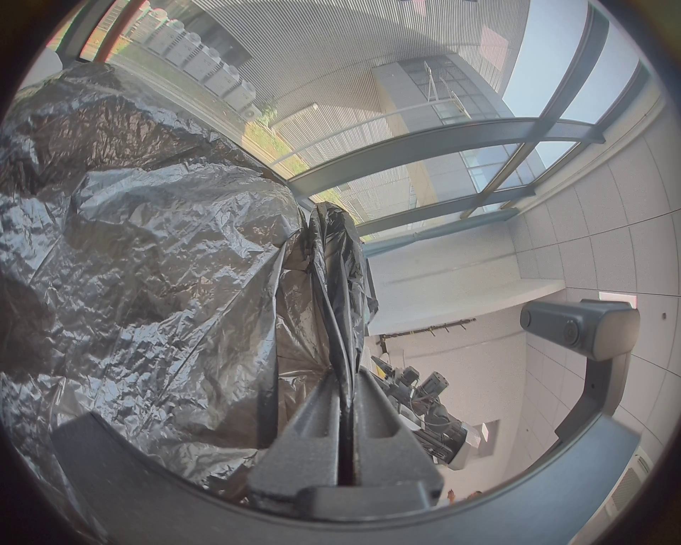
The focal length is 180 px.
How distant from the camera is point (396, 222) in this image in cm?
231.8

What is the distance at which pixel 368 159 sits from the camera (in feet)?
3.419

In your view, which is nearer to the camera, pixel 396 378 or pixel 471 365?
pixel 396 378

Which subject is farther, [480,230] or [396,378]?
[480,230]

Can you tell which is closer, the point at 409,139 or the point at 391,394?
the point at 391,394

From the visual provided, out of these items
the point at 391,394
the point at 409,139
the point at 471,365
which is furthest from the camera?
the point at 471,365

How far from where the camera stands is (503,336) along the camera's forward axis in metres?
2.564

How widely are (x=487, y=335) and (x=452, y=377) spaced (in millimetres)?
985

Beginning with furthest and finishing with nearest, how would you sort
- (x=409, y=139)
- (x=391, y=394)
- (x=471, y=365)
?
(x=471, y=365)
(x=409, y=139)
(x=391, y=394)

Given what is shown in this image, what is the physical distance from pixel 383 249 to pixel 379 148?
2.138 metres

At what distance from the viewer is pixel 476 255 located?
2.682 m

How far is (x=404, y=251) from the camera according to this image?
314.4cm

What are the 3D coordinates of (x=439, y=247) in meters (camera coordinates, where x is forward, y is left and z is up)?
(2.934, -1.710, 0.435)

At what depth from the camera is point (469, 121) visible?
0.810 m

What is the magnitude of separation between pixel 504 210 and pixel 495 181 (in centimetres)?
134.8

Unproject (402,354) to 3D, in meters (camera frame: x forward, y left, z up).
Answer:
(3.195, -1.164, -1.546)

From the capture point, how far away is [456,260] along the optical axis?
9.133ft

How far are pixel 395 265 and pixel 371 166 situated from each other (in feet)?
7.683

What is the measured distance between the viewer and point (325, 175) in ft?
3.731

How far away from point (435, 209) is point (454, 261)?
1.173 meters

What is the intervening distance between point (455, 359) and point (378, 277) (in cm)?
208.4

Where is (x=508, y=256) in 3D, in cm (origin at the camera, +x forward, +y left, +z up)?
(244.7, -284.0, 27.2)

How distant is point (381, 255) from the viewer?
3.280 metres
